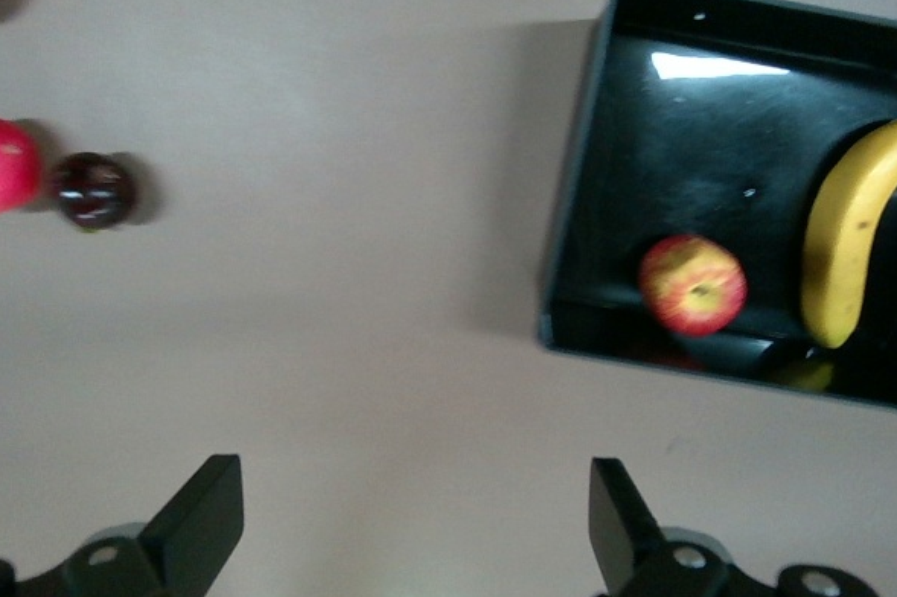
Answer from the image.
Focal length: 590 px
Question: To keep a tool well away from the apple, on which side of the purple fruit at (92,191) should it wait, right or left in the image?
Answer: left

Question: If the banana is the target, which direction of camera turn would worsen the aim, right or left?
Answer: left

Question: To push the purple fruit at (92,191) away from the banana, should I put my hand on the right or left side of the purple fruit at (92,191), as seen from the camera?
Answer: right

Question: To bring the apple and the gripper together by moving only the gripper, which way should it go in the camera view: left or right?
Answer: right

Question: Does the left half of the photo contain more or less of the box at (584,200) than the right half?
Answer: less

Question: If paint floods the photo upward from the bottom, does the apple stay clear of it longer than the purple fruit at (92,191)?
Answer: no

